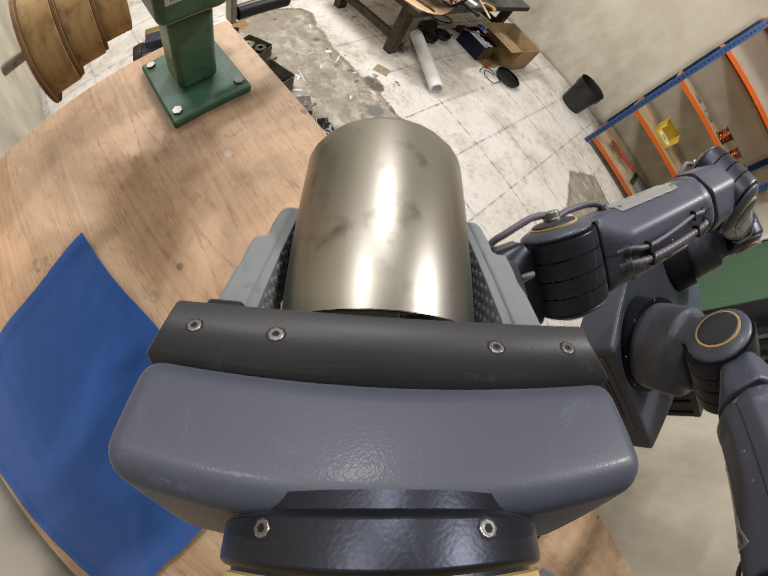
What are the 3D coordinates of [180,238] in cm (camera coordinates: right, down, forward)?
(-21.3, -5.2, 30.3)

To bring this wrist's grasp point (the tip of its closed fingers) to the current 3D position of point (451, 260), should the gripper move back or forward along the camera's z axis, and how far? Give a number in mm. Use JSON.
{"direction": "back", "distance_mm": 51}

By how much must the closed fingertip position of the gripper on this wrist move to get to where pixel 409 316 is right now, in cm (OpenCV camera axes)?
(1.5, 4.2, 0.6)

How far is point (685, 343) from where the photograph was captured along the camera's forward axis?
1.013 ft

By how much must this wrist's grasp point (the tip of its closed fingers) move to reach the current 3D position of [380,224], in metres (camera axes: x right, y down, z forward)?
(0.001, 0.007, -0.056)

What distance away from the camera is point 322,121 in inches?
53.38

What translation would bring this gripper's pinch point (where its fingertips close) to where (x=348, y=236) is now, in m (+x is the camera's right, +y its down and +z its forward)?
(-0.009, 0.011, -0.057)

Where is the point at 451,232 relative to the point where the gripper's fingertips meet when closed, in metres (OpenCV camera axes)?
(0.026, 0.008, -0.045)

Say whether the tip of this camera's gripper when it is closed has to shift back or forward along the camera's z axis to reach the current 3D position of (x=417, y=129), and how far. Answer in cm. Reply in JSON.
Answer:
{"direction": "back", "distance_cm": 3.5}

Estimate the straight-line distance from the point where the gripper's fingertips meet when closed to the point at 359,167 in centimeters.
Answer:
4.9

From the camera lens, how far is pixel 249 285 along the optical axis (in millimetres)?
102

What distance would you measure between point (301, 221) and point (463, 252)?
0.203 ft

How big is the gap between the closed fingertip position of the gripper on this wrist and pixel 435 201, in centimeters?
5.0

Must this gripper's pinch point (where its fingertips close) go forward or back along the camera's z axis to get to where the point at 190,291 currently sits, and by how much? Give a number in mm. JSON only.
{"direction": "forward", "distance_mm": 136}

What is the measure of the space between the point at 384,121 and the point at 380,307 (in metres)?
0.079

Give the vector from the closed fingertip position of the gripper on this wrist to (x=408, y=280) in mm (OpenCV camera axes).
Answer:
(9, 25, -62)

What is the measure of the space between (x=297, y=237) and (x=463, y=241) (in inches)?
2.45

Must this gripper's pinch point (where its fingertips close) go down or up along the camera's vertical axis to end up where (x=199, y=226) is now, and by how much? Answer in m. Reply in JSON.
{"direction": "up", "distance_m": 0.037}

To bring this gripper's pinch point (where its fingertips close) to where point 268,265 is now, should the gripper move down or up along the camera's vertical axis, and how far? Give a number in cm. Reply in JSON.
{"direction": "down", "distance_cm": 2.0}

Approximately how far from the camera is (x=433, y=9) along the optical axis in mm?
1226
